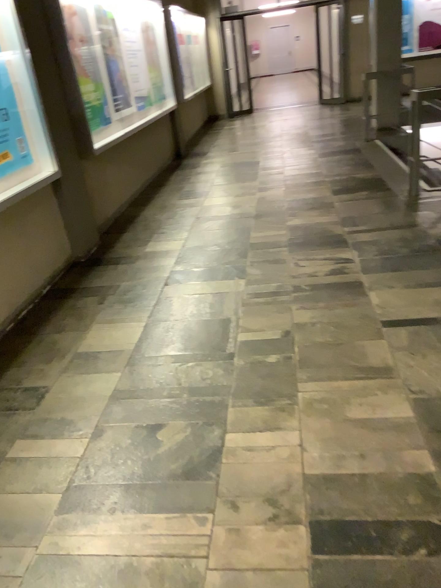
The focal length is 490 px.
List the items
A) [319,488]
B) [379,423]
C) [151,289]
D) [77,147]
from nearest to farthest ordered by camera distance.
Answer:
[319,488]
[379,423]
[151,289]
[77,147]

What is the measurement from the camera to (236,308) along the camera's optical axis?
2.97 metres

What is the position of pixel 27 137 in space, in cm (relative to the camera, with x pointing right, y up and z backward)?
(-131, 106, -328)

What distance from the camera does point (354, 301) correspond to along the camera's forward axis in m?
2.85

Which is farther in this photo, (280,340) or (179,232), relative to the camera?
(179,232)

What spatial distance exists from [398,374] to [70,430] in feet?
4.81

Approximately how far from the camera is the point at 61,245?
151 inches

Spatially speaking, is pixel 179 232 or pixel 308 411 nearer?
pixel 308 411

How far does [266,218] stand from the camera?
4.45 metres

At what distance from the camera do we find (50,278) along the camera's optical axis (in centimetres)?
367

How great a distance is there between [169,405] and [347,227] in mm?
2412

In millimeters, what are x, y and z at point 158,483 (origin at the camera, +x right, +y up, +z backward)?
(-228, -696, -1802)

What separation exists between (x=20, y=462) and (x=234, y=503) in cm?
92

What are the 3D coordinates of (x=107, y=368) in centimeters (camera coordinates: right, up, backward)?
(-59, -39, -256)

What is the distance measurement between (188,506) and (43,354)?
57.3 inches

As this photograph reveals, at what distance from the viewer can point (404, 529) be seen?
1508 millimetres

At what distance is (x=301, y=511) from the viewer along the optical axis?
1.61 m

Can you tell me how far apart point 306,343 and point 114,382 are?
991 mm

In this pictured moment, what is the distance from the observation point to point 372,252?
11.3ft

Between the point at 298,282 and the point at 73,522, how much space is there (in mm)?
1991

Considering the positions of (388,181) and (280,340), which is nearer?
(280,340)

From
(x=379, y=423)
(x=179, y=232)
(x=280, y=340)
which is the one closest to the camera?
(x=379, y=423)

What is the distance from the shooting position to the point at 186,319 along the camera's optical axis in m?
2.92
